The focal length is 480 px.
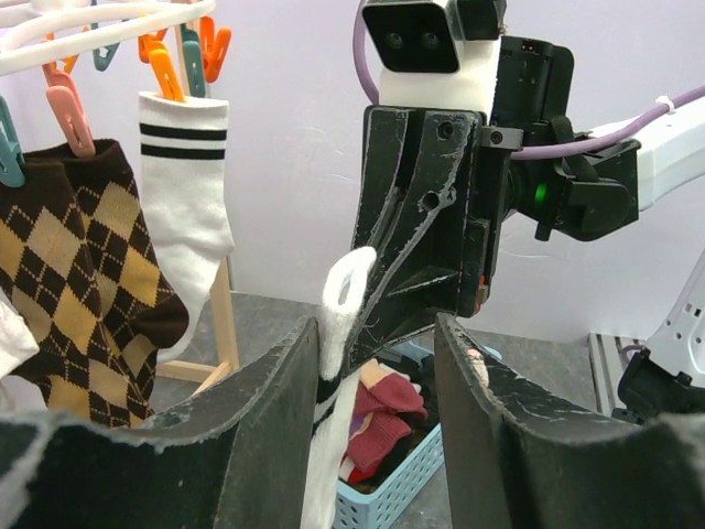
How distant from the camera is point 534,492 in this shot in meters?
0.052

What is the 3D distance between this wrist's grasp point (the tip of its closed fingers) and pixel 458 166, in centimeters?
9.3

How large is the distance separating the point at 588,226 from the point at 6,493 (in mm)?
328

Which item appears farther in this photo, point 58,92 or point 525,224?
point 525,224

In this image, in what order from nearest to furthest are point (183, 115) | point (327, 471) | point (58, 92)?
point (327, 471)
point (58, 92)
point (183, 115)

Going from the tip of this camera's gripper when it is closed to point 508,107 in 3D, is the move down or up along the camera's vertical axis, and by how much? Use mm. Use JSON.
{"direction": "up", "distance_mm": 111}

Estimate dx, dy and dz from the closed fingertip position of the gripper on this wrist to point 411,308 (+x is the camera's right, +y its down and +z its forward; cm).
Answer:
(2.1, 0.2, 7.7)

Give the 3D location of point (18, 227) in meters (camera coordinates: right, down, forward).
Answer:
(-0.216, -0.024, 0.320)

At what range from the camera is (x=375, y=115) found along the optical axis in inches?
8.91

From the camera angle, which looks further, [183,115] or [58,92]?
[183,115]

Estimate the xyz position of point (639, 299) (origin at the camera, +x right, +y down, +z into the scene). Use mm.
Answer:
(478, 58, 760)

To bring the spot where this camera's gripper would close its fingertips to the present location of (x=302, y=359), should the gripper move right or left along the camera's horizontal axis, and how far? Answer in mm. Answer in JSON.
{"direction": "left", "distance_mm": 19}

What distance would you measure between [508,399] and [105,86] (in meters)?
0.841

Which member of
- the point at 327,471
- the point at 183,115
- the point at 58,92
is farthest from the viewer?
the point at 183,115

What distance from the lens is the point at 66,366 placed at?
363mm

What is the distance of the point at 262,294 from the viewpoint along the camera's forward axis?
1.010m

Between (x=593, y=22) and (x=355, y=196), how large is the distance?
454mm

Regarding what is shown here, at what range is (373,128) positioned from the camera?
0.741 ft

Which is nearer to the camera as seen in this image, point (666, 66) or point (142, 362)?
point (142, 362)

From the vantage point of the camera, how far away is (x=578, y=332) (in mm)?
814

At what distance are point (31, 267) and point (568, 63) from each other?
0.372m

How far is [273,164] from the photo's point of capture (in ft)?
2.938

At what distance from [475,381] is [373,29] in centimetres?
18.2

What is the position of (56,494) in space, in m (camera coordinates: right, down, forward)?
(-0.021, 0.016, 0.034)

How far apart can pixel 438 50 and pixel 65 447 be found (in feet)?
0.710

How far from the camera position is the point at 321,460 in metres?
0.186

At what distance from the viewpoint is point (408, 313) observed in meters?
0.226
